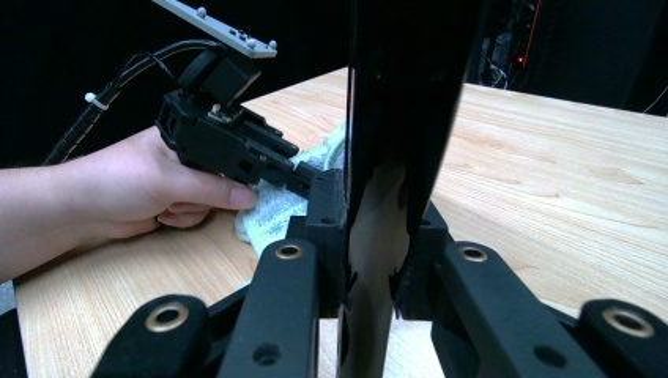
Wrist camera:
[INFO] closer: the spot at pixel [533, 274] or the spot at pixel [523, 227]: the spot at pixel [533, 274]
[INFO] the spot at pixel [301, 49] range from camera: 1.311 m
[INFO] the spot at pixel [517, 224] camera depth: 0.267 m
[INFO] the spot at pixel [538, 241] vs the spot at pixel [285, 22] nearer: the spot at pixel [538, 241]
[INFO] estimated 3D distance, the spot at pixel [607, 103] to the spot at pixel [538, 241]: 1.483 m
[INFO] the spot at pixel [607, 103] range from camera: 1.340 m
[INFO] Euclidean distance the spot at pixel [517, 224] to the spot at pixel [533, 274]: 0.053 m
